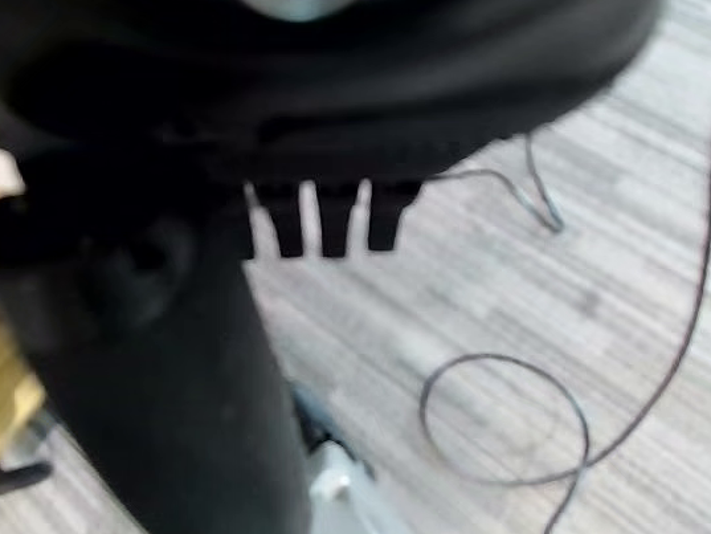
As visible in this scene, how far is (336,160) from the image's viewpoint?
6.6 centimetres

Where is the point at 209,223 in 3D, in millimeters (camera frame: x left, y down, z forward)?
(28, -9, 75)

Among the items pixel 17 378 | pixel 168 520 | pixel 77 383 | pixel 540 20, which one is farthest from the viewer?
pixel 17 378

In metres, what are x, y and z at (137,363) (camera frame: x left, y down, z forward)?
(0.040, 0.018, 0.071)

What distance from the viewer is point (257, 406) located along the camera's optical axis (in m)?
0.095

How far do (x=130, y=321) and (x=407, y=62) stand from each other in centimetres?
5.9

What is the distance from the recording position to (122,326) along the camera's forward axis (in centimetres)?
6.6

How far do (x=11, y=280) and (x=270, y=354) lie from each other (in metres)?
0.057

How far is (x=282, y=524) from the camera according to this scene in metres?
0.116

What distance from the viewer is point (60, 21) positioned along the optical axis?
4.0cm

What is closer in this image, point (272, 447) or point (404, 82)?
point (404, 82)

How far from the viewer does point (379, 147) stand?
2.46 inches

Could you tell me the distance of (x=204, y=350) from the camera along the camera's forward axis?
0.079m

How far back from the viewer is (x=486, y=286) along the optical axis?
55.6 cm

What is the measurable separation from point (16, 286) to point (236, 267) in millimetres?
37

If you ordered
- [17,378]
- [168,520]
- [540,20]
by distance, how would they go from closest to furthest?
[540,20], [168,520], [17,378]

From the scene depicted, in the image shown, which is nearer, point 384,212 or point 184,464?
point 184,464

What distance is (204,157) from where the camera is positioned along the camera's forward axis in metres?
0.064

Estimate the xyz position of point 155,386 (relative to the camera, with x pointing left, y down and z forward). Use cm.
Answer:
(3.8, 2.3, 7.4)

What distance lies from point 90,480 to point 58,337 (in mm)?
660

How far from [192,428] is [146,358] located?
0.021 meters

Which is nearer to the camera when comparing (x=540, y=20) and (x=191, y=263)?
(x=540, y=20)

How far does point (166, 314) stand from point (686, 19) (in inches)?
32.75
